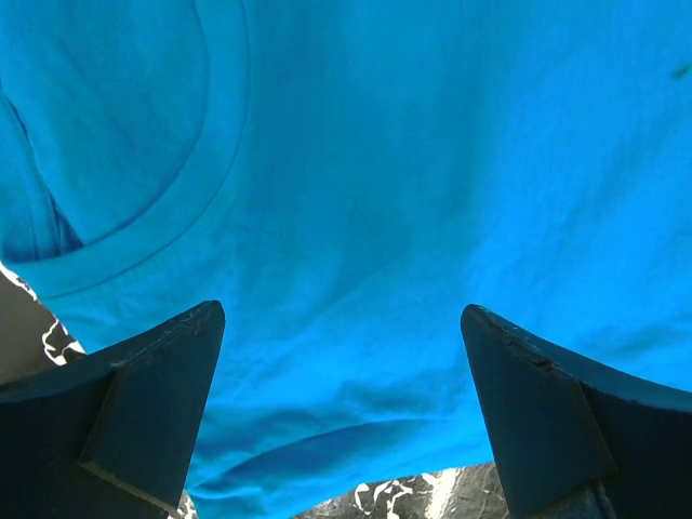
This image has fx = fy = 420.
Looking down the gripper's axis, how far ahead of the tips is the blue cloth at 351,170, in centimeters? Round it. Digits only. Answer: 5
